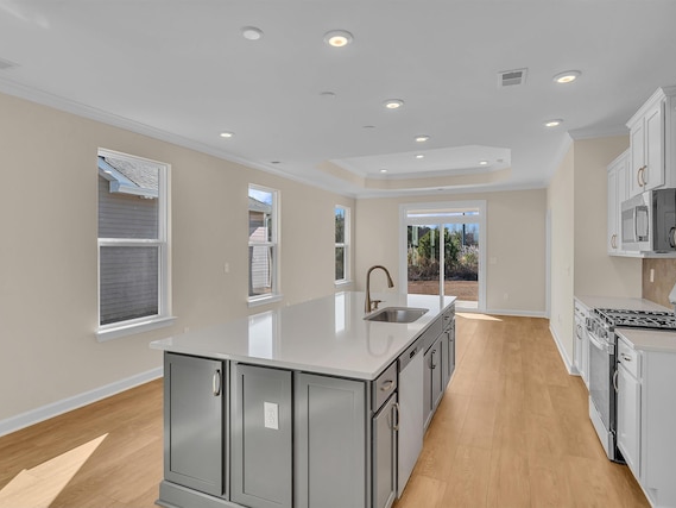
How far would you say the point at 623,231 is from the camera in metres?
3.20

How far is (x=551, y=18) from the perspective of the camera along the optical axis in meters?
2.06

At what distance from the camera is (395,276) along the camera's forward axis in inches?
354

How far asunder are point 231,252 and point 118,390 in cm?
211

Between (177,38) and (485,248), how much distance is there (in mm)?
7105

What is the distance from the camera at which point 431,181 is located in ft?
25.3

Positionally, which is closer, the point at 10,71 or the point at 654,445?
the point at 654,445

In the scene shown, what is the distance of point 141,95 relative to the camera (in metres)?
3.14

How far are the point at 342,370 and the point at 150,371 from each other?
3.20 meters

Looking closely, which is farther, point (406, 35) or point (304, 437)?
point (406, 35)

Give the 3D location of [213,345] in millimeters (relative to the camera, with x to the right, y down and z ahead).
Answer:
(-654, 480, 2005)

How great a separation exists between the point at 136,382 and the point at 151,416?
2.79 feet

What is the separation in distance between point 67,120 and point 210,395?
2.83 m

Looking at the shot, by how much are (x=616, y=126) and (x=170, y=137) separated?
4677mm

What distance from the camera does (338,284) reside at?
836 centimetres

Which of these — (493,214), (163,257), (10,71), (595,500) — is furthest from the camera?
(493,214)

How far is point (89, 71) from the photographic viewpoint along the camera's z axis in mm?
2715

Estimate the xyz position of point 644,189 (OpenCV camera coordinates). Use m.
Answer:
(2.18, -0.46, 2.70)

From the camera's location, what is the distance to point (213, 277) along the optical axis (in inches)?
192

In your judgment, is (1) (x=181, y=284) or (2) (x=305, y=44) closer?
(2) (x=305, y=44)

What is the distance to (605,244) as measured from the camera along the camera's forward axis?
3986mm

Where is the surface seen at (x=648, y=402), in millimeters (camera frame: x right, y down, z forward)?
(1632, 782, 1995)

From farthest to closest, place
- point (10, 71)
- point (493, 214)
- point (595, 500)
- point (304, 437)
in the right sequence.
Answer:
point (493, 214), point (10, 71), point (595, 500), point (304, 437)
